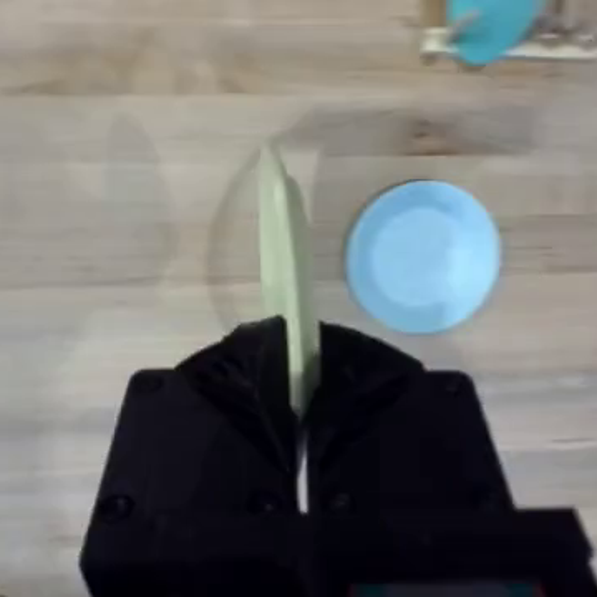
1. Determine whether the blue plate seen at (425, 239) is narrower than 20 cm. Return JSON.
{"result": true}
